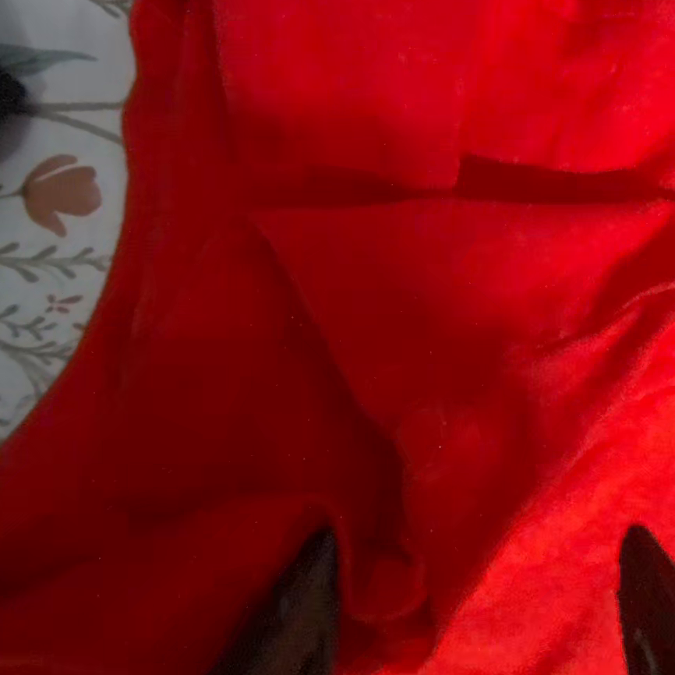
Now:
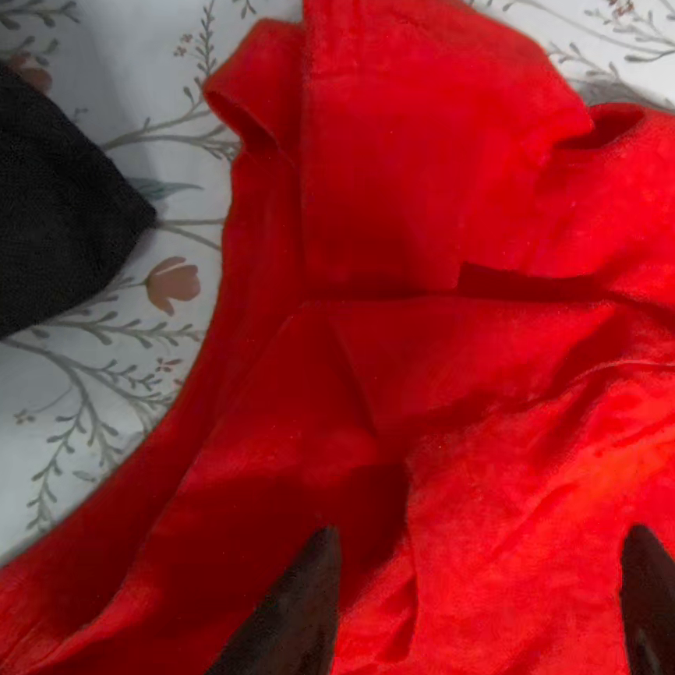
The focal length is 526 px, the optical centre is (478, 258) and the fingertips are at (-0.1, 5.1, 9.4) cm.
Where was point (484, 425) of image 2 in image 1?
[501, 371]
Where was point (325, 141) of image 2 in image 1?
out of view
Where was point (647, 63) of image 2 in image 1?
out of view
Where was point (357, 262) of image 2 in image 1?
[310, 150]
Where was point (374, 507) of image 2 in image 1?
[357, 480]
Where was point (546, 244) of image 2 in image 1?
[576, 126]
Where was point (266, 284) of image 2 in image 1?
[183, 184]
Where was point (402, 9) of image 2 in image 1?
out of view
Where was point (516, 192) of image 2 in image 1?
[534, 54]
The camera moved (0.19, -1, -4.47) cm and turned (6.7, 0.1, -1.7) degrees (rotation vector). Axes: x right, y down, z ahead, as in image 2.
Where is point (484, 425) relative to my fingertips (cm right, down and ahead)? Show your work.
Match in image 1: (501, 371)
Lens distortion: small, but non-square pixels can throw off triangulation
Estimated depth: about 14.8 cm
Right of the camera: about 0.2 cm
Down from the camera: about 4.4 cm
Offset = (right, down, depth) - fingertips = (0.2, 4.4, 14.8) - (-0.1, 5.1, 9.4) = (0.3, -0.7, 5.4) cm
Is that point where the fingertips would close? no
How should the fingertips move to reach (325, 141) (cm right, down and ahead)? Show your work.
Match in image 1: out of view, so can't triangulate
Estimated depth: about 13.7 cm
Right of the camera = (x - centre x) * depth / focal length = (325 - 478) * 13.7 / 526 = -4.0 cm
Down from the camera = (y - centre y) * depth / focal length = (141 - 258) * 13.7 / 526 = -3.0 cm
Offset = (right, down, depth) - fingertips = (-4.0, -3.0, 13.7) - (-0.1, 5.1, 9.4) = (-3.9, -8.1, 4.3) cm
Is that point where the fingertips would close? no
